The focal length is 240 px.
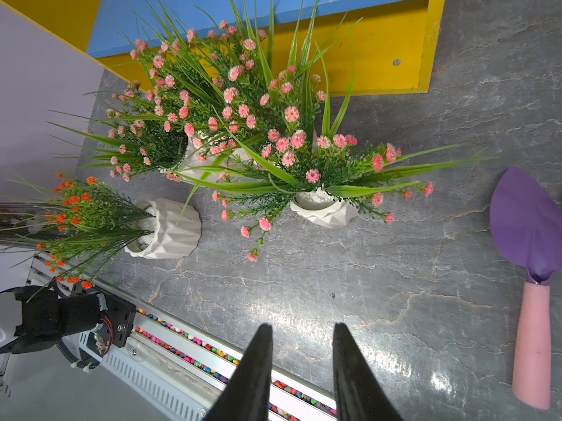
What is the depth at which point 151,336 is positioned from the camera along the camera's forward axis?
45.5 centimetres

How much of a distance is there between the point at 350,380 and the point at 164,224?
35.5cm

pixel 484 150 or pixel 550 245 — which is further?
pixel 484 150

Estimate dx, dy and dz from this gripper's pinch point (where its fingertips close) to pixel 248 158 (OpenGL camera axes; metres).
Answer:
(-0.038, 0.095, -0.130)

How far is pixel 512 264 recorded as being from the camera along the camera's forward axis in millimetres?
227

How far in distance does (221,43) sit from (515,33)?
33.7 centimetres

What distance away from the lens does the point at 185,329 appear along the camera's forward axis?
0.413 m

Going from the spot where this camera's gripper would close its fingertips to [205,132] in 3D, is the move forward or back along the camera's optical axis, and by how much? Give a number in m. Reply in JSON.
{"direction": "forward", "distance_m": 0.126}

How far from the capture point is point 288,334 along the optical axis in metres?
0.328

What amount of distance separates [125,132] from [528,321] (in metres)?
0.468

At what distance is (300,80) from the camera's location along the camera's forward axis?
236mm

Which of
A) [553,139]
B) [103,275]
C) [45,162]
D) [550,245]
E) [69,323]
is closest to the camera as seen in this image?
[550,245]

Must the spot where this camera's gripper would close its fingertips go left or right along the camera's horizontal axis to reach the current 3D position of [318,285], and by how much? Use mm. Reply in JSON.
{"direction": "right", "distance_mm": 43}

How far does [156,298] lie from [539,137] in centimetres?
59.1

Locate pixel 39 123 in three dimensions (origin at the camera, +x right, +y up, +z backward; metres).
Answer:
(-0.568, 0.193, -0.605)

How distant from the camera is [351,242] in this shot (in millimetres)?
306

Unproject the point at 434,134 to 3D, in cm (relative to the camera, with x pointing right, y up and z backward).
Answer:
(19.1, 8.8, -27.7)

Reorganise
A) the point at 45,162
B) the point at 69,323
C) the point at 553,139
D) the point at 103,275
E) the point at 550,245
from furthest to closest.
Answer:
the point at 45,162 → the point at 103,275 → the point at 69,323 → the point at 553,139 → the point at 550,245

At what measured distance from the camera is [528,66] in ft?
0.790

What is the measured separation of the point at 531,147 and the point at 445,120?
8.9cm

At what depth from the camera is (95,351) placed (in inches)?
19.42

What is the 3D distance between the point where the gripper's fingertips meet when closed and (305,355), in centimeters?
25.5

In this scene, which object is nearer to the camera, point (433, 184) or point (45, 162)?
point (433, 184)

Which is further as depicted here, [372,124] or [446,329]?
[372,124]

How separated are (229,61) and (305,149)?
0.372ft

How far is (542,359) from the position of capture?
191mm

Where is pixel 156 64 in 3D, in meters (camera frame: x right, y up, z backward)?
(-0.115, 0.128, -0.227)
